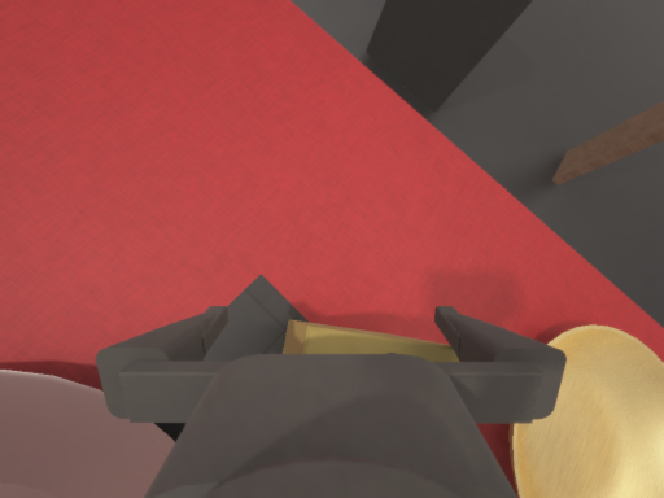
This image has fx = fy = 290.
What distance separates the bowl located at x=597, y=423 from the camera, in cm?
23.3 cm
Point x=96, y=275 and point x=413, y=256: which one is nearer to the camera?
point x=96, y=275
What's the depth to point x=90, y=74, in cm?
20.1 cm
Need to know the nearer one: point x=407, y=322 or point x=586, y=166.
point x=407, y=322
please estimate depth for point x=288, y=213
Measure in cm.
21.4 cm
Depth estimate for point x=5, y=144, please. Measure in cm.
18.1 cm
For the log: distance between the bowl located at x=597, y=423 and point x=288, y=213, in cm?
30.1 cm
